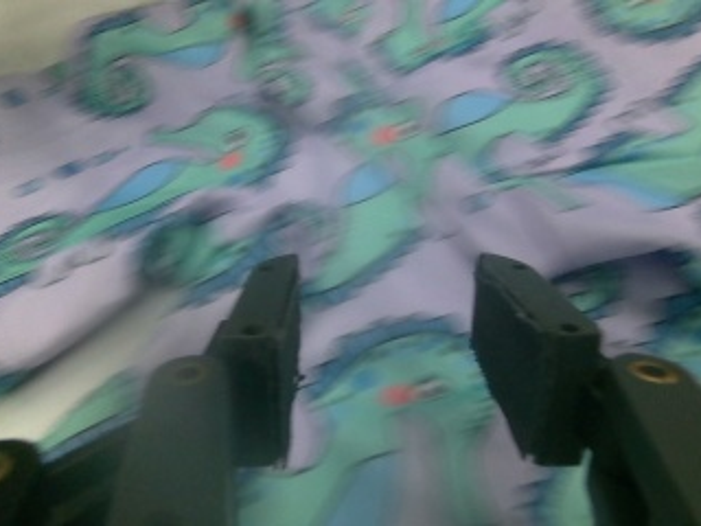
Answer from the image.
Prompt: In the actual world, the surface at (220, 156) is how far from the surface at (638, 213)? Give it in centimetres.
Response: The real-world distance between the surface at (220, 156) and the surface at (638, 213) is approximately 15.0 centimetres.

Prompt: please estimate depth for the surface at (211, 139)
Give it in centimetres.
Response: The surface at (211, 139) is at a depth of 19.4 centimetres.

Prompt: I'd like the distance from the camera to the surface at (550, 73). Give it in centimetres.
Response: The camera sees the surface at (550, 73) at a depth of 19.7 centimetres.

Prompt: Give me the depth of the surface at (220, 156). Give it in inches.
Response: The surface at (220, 156) lies at roughly 7.4 inches from the camera.

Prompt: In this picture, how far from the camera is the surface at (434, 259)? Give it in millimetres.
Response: Measured from the camera, the surface at (434, 259) is 160 millimetres away.

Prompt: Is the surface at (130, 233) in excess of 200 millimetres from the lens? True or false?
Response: false

